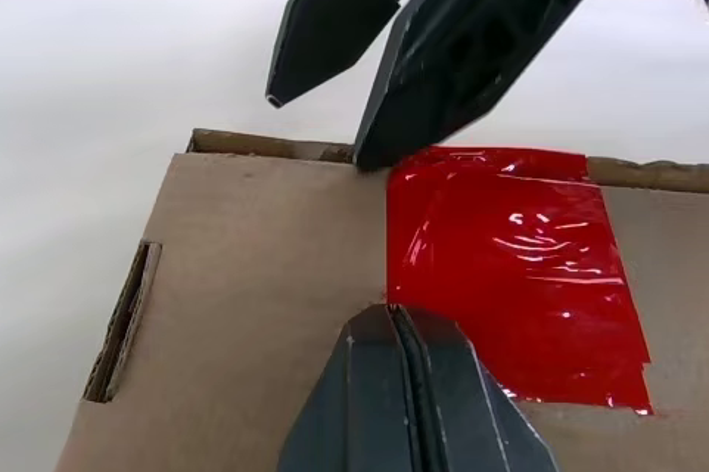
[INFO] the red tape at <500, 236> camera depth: 0.115m.
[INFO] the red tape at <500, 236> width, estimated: 0.046m.
